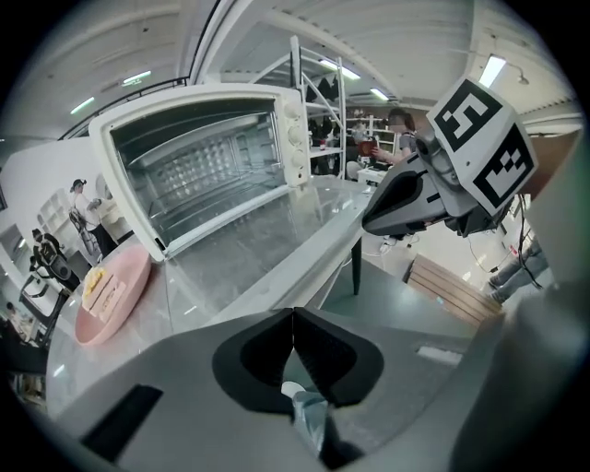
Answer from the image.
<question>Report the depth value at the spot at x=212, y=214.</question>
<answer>approx. 0.299 m</answer>
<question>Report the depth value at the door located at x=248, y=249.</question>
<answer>approx. 0.215 m</answer>
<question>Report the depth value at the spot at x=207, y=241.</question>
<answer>approx. 0.242 m</answer>
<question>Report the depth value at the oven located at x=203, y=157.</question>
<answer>approx. 0.351 m</answer>
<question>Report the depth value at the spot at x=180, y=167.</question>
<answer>approx. 0.316 m</answer>
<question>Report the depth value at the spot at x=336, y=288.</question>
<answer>approx. 0.911 m</answer>
